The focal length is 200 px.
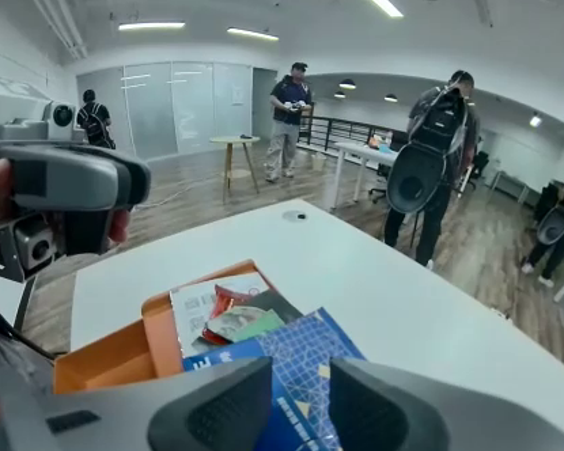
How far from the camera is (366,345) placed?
0.221 metres

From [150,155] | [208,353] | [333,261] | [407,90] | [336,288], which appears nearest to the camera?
[208,353]

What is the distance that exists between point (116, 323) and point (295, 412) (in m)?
0.292

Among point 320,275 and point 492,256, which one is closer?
point 320,275

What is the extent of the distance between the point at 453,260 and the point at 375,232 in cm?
86.2

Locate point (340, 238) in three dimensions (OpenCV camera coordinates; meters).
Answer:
(0.131, 0.028, 0.447)

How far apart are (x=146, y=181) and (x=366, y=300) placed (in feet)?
1.019

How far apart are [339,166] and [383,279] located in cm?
210.0

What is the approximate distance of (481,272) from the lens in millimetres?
1477

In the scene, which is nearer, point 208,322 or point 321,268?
point 208,322

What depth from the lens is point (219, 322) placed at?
0.462 ft

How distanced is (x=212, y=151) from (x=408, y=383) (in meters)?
5.691

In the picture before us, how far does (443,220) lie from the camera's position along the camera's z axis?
2.419m

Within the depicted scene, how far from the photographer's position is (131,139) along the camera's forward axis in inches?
154.21

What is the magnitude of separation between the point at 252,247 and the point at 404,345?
0.315m

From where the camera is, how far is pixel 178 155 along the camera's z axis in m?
4.702

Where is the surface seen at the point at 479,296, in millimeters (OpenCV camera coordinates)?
(1656, 546, 1206)

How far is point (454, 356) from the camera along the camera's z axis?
0.190 metres

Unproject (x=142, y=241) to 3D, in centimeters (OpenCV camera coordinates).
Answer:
(-131.5, 11.1, 175.7)

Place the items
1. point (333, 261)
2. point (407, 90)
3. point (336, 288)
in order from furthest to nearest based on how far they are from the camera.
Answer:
point (407, 90) → point (333, 261) → point (336, 288)

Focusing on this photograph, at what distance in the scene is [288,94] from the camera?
8.553 ft

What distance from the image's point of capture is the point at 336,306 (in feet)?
0.919

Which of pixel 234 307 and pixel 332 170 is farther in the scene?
pixel 332 170
